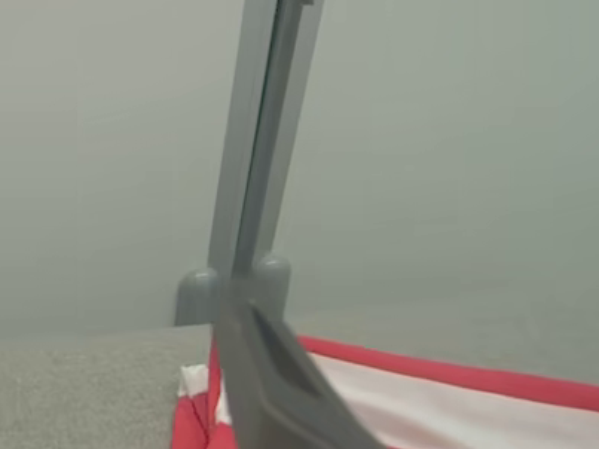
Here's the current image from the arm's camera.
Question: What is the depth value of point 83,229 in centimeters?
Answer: 58.1

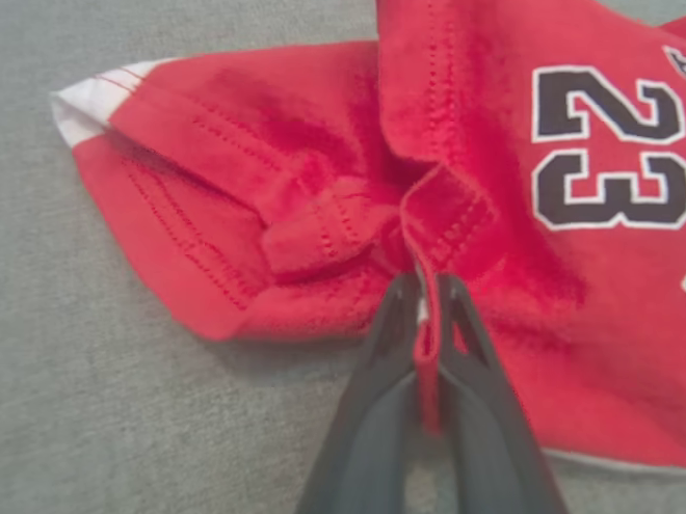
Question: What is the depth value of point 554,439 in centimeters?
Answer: 10.6

